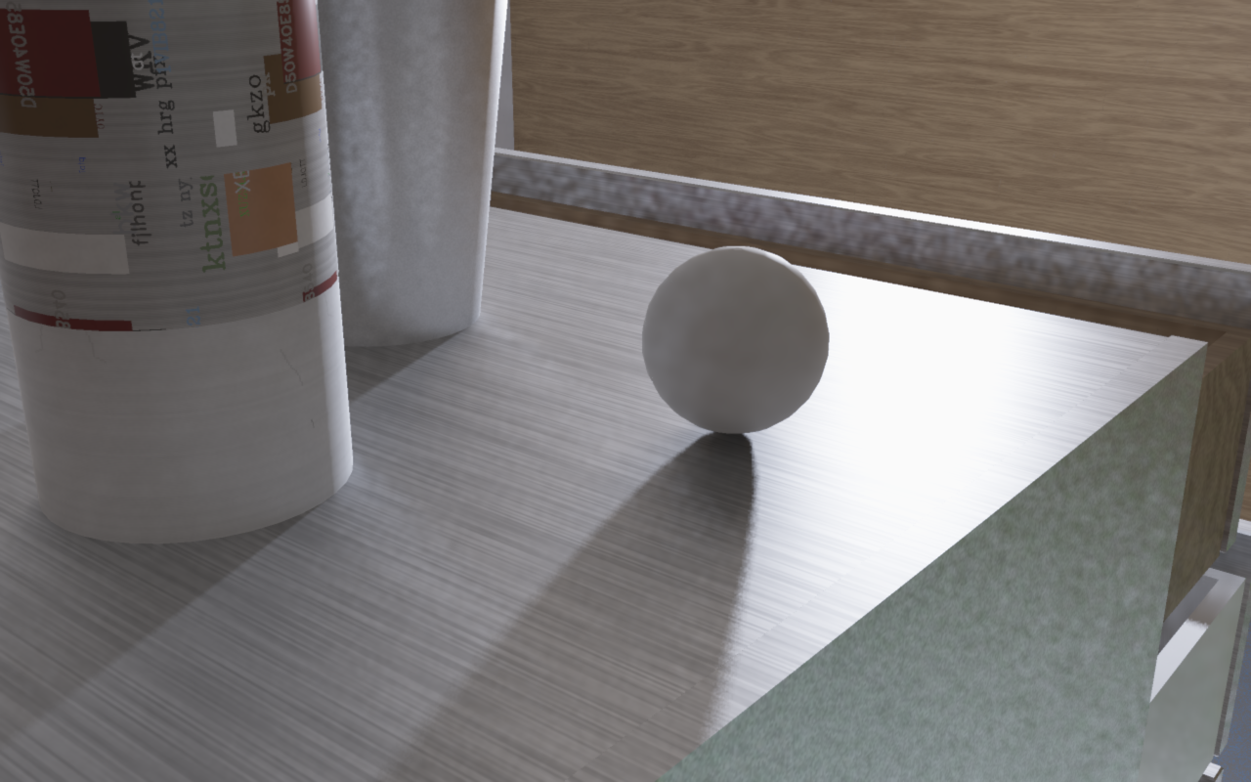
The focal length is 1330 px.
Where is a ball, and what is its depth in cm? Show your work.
Location: (735, 340)
Opposite edges: (642, 340), (829, 340)
Span in pixels = 829 - 642 = 187 px
Physical span ≈ 3.8 cm
Distance from the camera = focal length * physical span / span in pixels = 1330 * 3.8 / 187 = 27.0 cm
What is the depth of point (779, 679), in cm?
19.6
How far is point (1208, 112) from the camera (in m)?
2.912
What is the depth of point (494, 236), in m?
0.453
